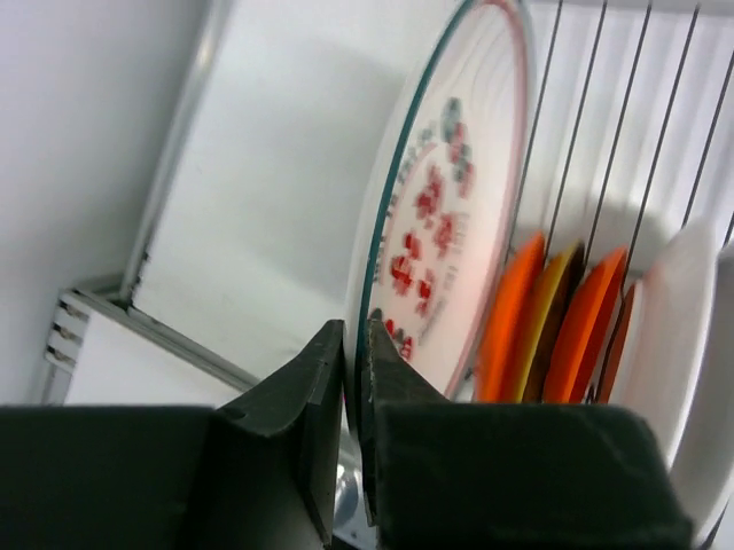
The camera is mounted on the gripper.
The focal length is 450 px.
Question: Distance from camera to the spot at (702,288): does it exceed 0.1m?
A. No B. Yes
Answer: B

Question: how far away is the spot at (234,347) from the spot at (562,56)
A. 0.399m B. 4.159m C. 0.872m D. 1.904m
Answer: A

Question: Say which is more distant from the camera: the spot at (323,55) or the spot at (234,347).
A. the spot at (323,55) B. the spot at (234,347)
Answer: B

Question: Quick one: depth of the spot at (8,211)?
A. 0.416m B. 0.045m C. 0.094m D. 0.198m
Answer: A

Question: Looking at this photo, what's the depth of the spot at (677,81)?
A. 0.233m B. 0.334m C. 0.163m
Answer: B

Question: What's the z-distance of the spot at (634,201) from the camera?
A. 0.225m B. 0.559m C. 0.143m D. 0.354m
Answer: D

